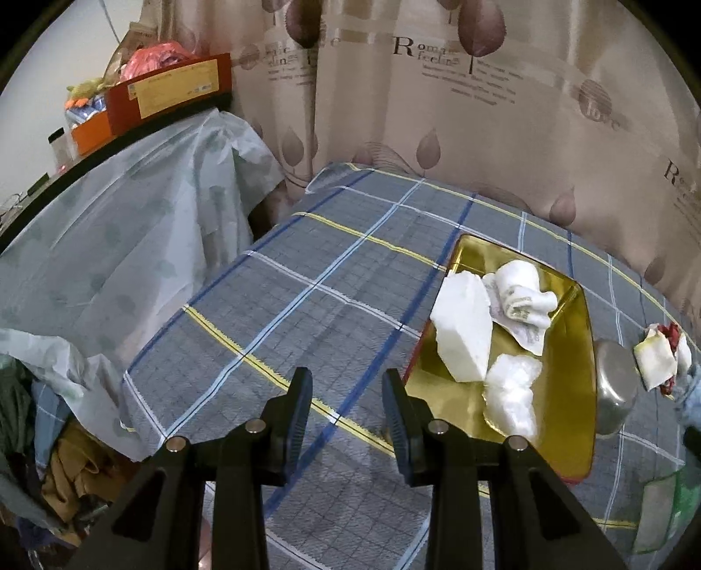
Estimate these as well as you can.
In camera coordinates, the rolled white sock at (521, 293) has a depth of 0.223 metres.
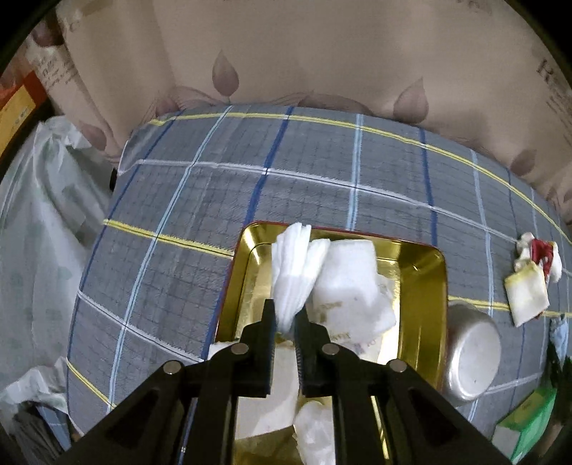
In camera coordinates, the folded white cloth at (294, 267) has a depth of 0.123 metres.
